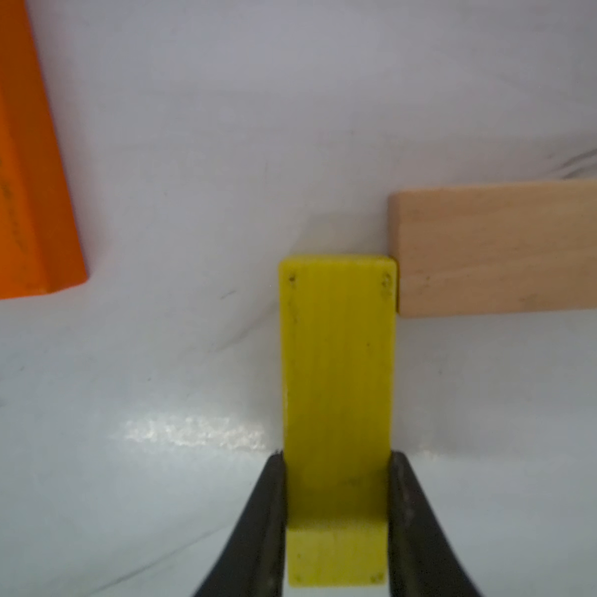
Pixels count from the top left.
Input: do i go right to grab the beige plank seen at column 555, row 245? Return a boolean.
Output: true
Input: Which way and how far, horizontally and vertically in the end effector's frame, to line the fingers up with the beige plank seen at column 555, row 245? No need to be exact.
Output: right 0.05 m, up 0.06 m
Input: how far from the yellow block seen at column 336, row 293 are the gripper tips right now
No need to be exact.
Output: roughly 0.05 m
